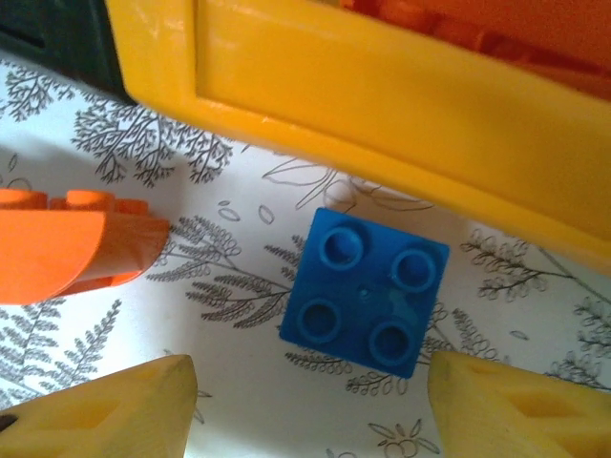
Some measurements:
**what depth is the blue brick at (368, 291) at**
Approximately 8.4cm.

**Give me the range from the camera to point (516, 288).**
Approximately 10.0cm.

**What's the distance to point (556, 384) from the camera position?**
Approximately 7.1cm.

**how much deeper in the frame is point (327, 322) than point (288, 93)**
Approximately 2.1cm.

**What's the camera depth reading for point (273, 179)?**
Approximately 10.4cm.

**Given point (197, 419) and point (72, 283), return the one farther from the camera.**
Point (197, 419).

